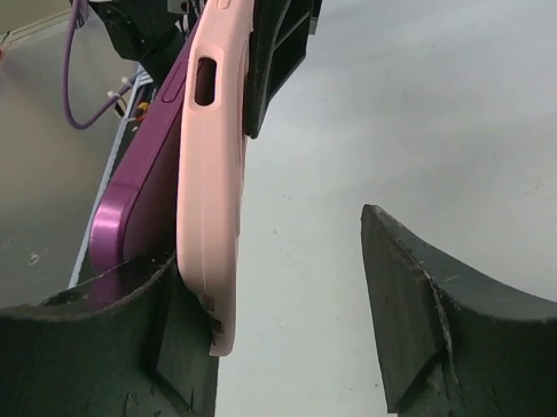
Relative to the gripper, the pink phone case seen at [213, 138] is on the left.
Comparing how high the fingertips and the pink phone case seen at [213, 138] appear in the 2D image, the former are lower.
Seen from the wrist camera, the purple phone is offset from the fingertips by 39 millimetres to the left.
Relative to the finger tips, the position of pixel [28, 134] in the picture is higher.
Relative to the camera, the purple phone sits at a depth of 110 millimetres.
